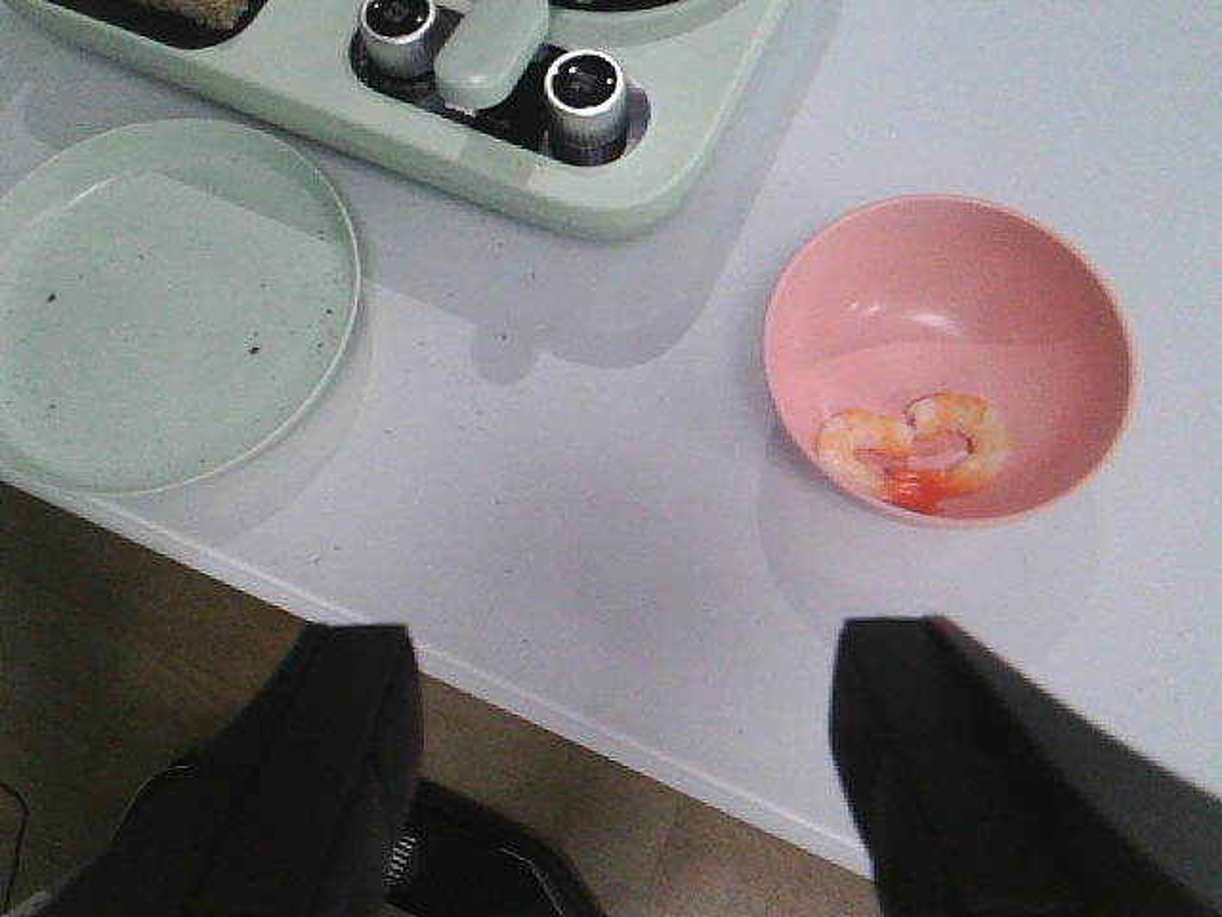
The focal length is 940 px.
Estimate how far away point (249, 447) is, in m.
0.399
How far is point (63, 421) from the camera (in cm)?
41.2
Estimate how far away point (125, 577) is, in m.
1.221
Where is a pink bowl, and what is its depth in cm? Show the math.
Position in the image: (927, 295)
Endpoints: (948, 197), (948, 524)
Size in the image = 524 - 197 = 327 px
Actual size ≈ 12.8 cm
Distance = focal length * actual size / size in the image = 940 * 12.8 / 327 = 36.8 cm
